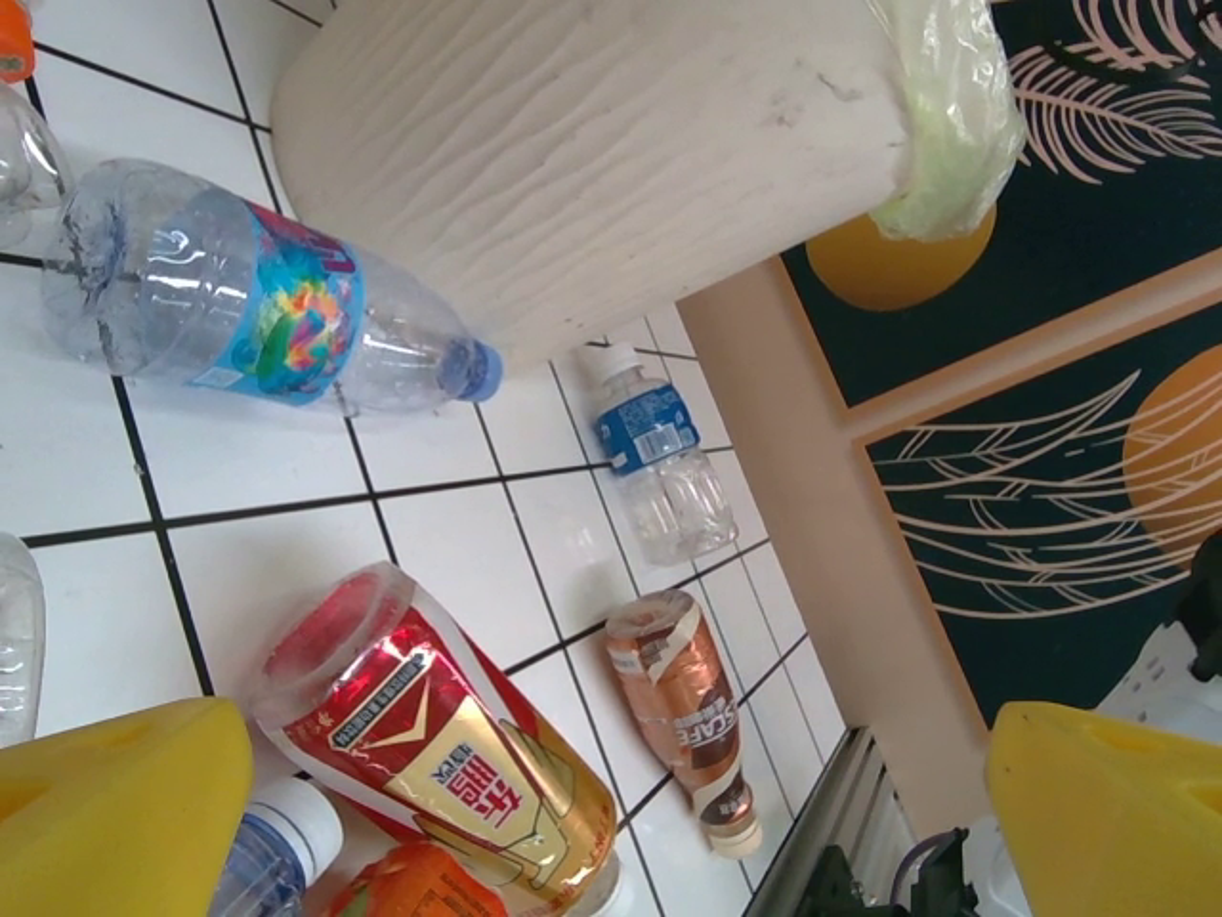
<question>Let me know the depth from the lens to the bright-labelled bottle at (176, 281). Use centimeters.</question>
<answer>Approx. 23.9 cm.</answer>
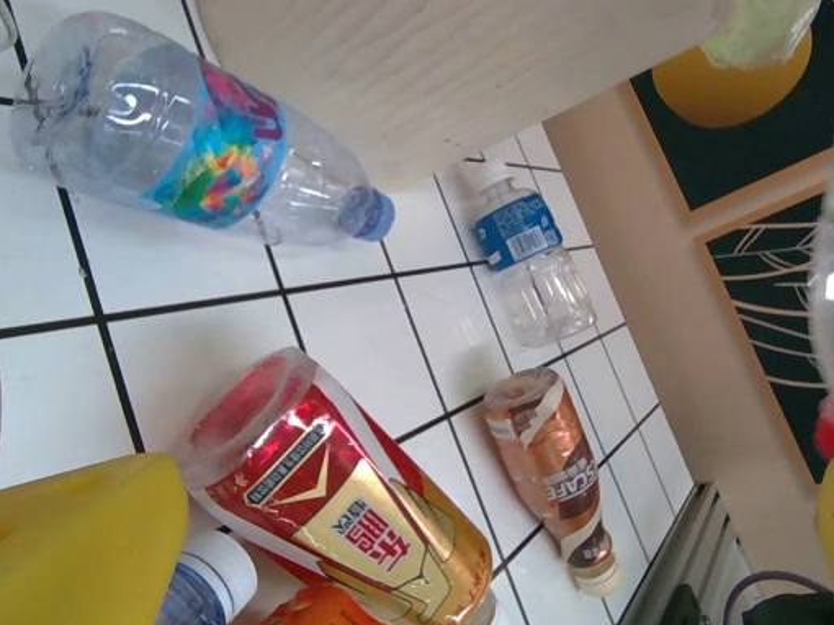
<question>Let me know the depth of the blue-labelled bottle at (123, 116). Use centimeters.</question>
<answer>Approx. 24.6 cm.</answer>
